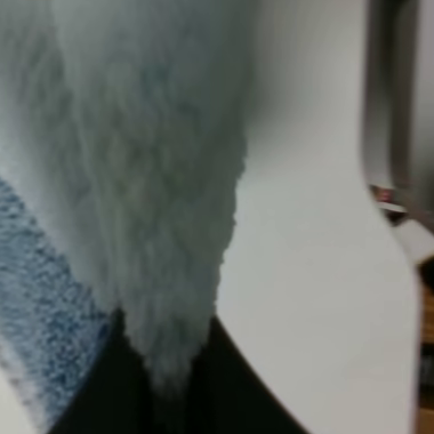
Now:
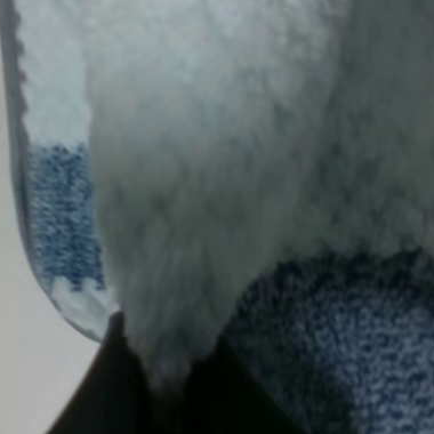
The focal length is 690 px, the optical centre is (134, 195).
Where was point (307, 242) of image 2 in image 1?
out of view
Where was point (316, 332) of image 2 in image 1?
out of view
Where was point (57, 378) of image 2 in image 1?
out of view
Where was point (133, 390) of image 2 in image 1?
on the gripper
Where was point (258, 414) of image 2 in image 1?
on the gripper
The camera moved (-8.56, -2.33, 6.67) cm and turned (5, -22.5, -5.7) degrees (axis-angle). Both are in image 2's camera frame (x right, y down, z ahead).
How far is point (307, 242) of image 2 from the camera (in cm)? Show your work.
Match in image 1: out of view, so can't triangulate
Depth by eye ≈ 16.3 cm
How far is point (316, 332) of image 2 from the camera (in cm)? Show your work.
Match in image 1: out of view, so can't triangulate
Depth by eye ≈ 15.6 cm
